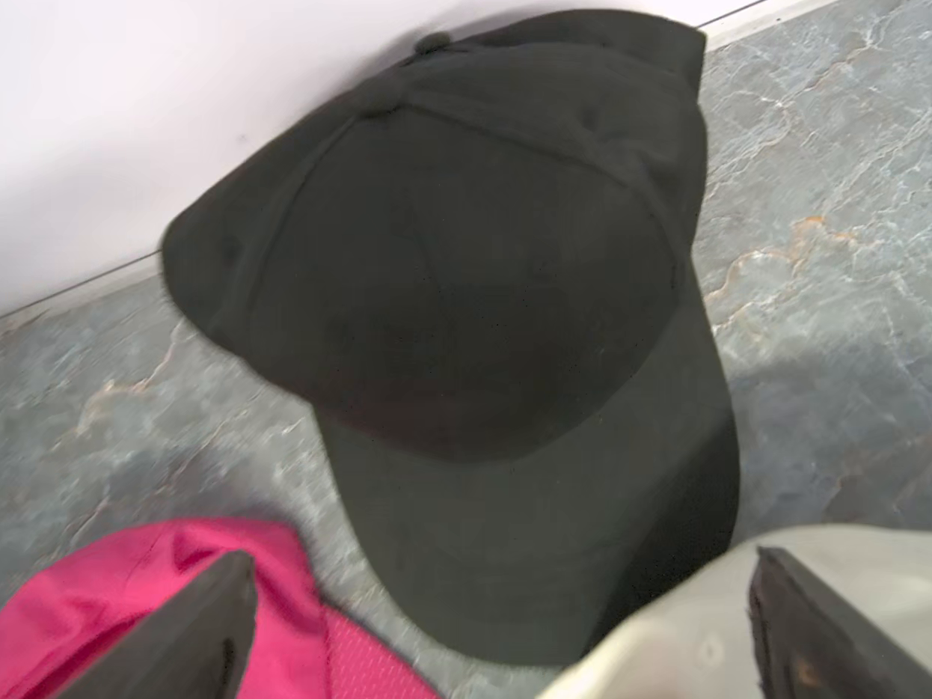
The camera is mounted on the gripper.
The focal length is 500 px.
Query: If a robot told to pick up whichever of the brim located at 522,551 or the hot pink cap located at 328,688 is on the right grabbed the wrong one, which did it grab?
Result: The hot pink cap.
Query: To list the hot pink cap located at 328,688 ahead of the brim when naming things across the image from one edge to the other, which edge, left or right, do you begin at?
Result: Left.
Query: Reading the picture downward from its upper edge, which comes last, the hot pink cap located at 328,688 or the brim?
Result: The hot pink cap.
Query: In a re-render with exponential distance fog, which would show stronger contrast, the hot pink cap located at 328,688 or the black cap located at 437,258?
Result: The black cap.
Query: If the hot pink cap located at 328,688 were put where the black cap located at 437,258 is and the black cap located at 437,258 where the hot pink cap located at 328,688 is, would the black cap located at 437,258 be moving away from the camera?
Result: Yes.
